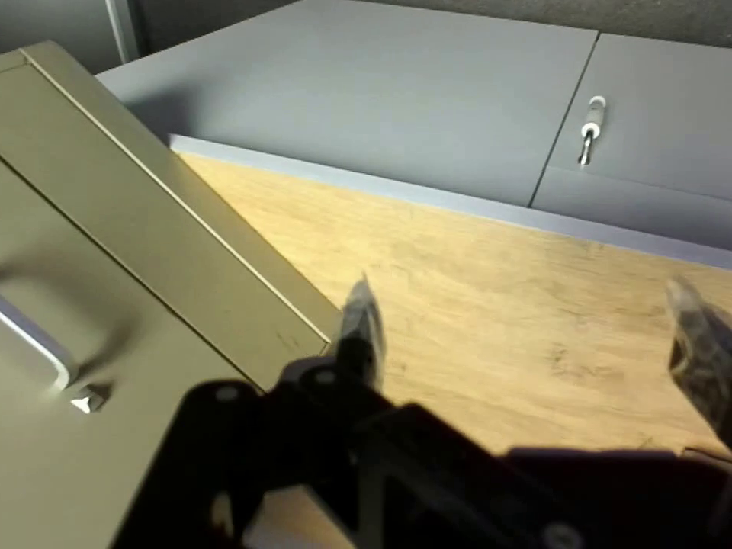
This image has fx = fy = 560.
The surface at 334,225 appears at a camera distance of 51.6 centimeters.
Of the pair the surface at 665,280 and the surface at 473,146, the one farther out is the surface at 473,146.
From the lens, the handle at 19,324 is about 37.1 centimeters away.
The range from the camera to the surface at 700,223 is 48.2 centimeters.
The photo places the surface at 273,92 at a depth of 72.2 centimeters.
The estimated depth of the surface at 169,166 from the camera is 54.0 centimeters.
